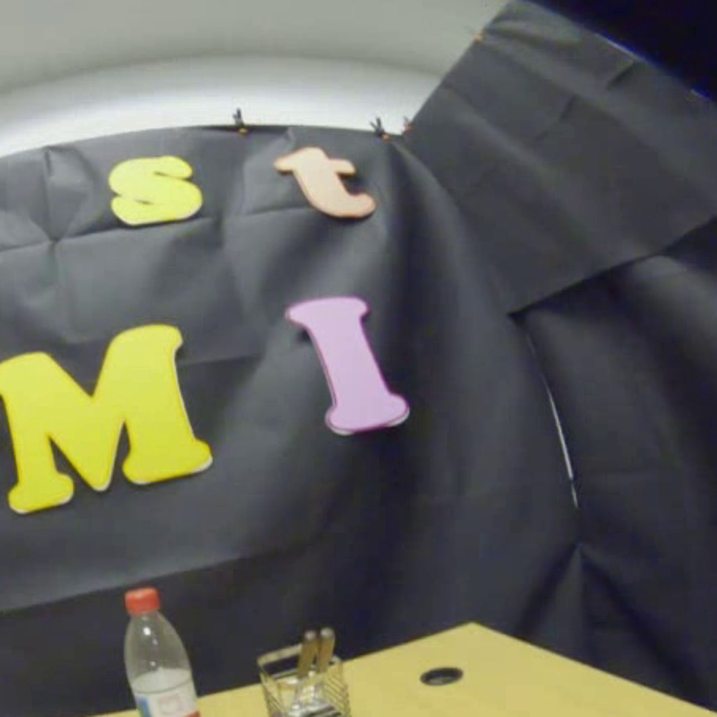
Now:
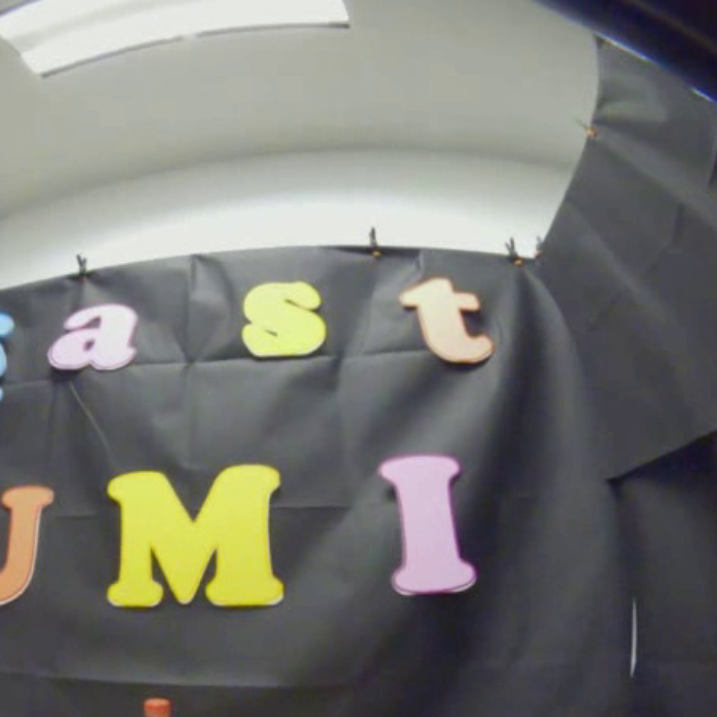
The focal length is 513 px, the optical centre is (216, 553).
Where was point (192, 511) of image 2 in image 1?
[88, 386]
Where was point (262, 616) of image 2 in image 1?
[194, 485]
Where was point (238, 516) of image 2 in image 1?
[142, 381]
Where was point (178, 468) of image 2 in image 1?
[62, 344]
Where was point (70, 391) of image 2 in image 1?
out of view
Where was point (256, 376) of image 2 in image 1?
[132, 243]
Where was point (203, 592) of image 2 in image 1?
[121, 472]
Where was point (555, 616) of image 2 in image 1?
[493, 447]
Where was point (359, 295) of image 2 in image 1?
[230, 165]
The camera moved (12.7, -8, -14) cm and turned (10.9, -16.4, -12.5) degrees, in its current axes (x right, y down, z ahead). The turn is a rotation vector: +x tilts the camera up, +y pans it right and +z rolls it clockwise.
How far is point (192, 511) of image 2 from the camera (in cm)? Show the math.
In image 1: (88, 386)
Lens distortion: too large to triangulate
Depth: about 103.8 cm
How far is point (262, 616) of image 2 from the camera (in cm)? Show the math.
In image 1: (194, 485)
Lens distortion: too large to triangulate
Depth: about 98.3 cm
